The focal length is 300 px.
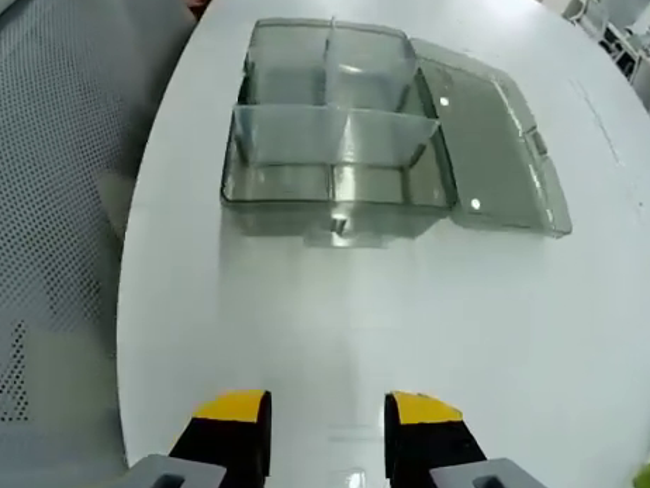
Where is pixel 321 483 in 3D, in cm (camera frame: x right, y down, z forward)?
(-0.3, 13.3, 12.8)

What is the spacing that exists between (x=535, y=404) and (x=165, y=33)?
0.460 metres

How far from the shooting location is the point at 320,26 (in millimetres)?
181

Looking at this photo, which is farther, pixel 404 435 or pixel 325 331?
pixel 325 331

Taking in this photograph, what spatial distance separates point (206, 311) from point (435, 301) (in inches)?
5.27

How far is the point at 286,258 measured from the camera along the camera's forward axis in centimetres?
16.8

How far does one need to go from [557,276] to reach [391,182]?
0.517 ft

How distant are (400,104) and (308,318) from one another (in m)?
0.162

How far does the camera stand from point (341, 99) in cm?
20.9

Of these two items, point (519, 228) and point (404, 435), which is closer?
point (404, 435)

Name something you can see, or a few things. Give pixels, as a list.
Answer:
- mesh chair (4, 227)

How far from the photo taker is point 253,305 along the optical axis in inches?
6.20

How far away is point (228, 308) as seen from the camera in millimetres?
155

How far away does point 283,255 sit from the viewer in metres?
0.168

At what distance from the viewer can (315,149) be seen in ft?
0.579

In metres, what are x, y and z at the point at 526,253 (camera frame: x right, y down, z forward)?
(0.152, 0.005, 0.188)

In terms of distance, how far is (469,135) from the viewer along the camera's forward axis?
18.4 cm

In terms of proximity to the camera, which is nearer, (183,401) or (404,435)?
(404,435)
